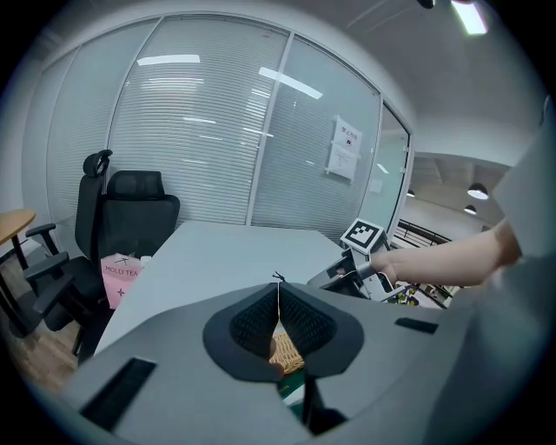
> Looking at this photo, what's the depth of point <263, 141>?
It's 0.745 metres away.
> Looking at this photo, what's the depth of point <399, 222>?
It's 1.629 metres away.
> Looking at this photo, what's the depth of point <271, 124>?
It's 0.742 metres away.
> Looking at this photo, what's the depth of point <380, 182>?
It's 1.272 metres away.
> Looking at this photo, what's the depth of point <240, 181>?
It's 0.788 metres away.
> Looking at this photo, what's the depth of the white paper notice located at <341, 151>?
It's 0.941 metres away.
